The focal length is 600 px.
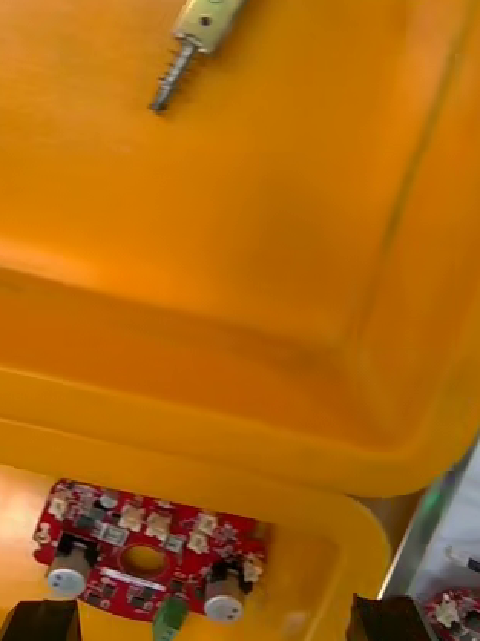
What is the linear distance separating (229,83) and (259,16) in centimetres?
2.2

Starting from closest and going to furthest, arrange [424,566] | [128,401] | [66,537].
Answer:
[128,401] → [66,537] → [424,566]

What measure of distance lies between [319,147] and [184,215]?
5.1cm

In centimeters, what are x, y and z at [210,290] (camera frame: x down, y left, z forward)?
(-1.1, 1.1, 21.9)

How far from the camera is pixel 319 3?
0.630 feet

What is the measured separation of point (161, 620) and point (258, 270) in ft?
0.503

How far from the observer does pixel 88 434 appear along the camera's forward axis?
16.4 cm

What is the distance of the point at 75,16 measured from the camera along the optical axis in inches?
7.42

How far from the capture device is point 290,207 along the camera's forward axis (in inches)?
8.34

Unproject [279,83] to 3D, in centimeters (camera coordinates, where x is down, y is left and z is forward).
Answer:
(-7.7, -1.3, 19.9)

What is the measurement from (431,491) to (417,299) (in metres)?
0.093

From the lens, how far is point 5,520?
0.803ft

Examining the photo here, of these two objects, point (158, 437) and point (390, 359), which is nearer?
point (158, 437)

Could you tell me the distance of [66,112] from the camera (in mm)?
198

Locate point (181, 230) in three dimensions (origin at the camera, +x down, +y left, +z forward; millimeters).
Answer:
(-31, 21, 212)

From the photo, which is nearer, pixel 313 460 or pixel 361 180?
pixel 313 460

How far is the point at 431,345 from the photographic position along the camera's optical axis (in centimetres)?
17.3

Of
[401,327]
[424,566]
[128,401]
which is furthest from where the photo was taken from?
[424,566]

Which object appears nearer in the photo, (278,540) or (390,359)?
(390,359)

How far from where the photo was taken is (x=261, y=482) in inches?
6.72

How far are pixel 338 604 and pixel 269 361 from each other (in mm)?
80

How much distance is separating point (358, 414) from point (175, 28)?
0.422 feet

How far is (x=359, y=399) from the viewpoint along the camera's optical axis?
0.646ft
